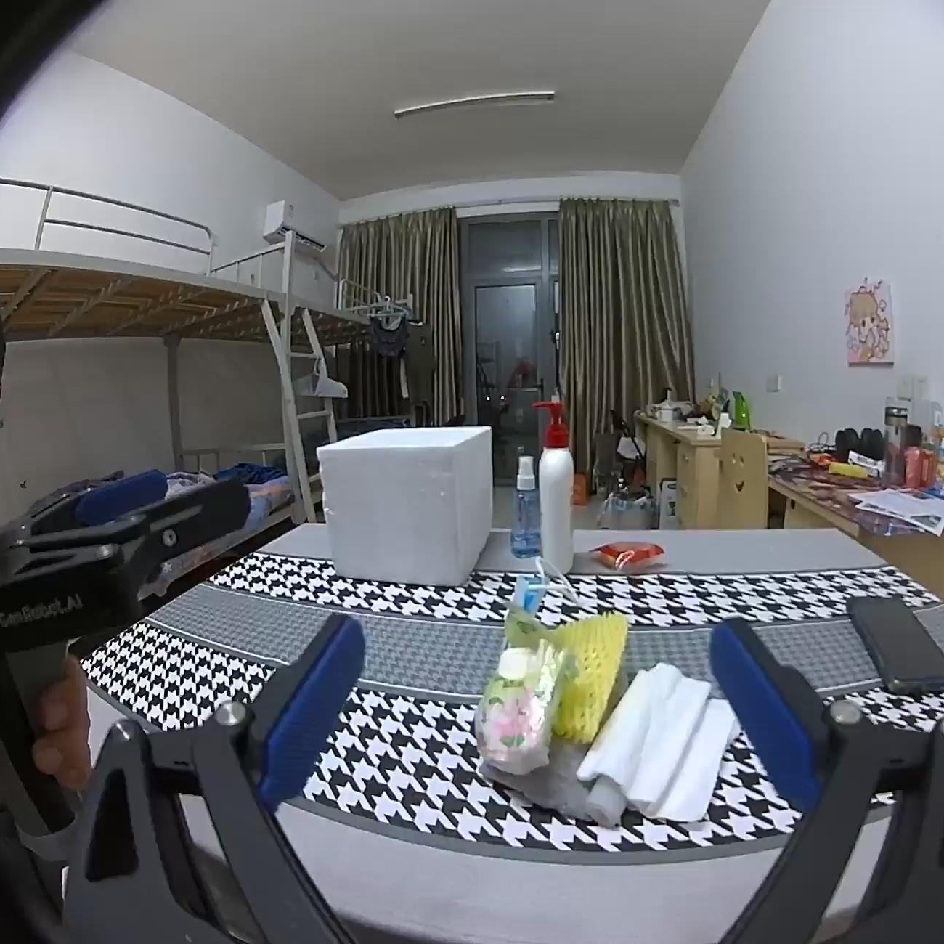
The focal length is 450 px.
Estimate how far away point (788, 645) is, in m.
0.34
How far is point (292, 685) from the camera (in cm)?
7.7
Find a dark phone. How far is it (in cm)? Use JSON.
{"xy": [898, 645], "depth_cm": 28.0}
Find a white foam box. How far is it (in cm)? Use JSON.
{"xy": [409, 500], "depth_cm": 46.7}
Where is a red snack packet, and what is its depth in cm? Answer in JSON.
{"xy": [625, 555], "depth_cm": 52.1}
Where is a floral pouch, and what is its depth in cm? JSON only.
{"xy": [517, 714], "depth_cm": 21.1}
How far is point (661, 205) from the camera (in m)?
3.43
